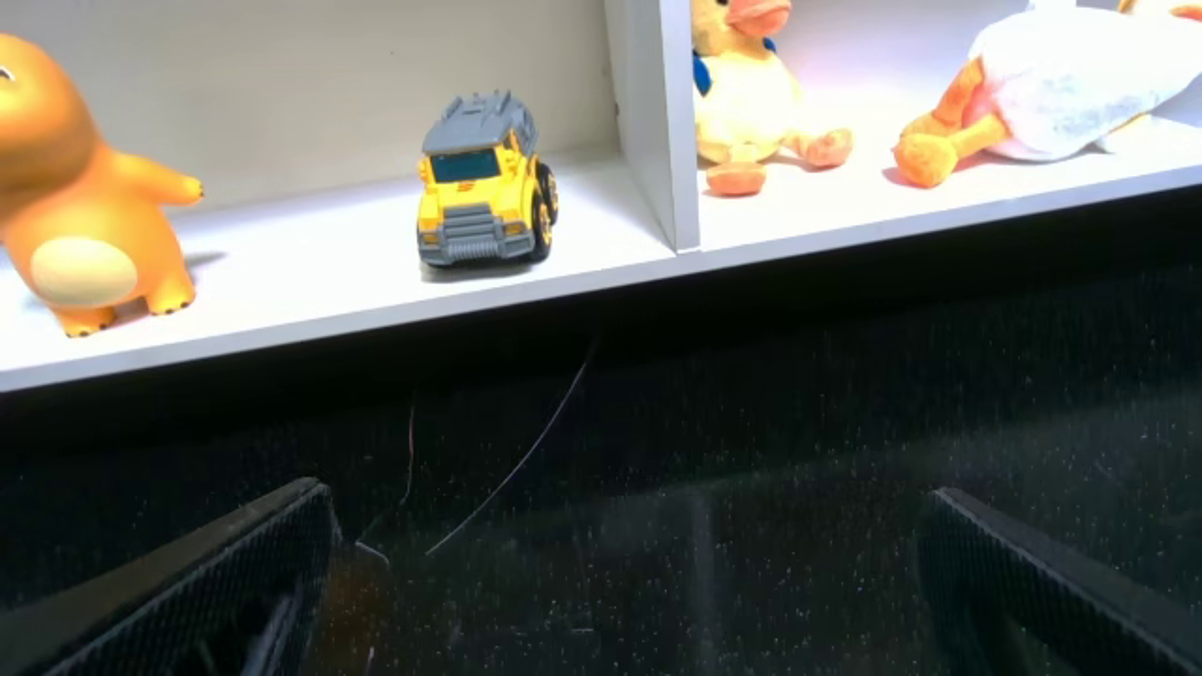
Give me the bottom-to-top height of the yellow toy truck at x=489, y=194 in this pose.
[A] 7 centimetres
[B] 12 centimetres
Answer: A
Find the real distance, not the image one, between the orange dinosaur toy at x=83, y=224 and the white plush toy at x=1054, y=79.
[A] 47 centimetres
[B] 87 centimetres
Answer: A
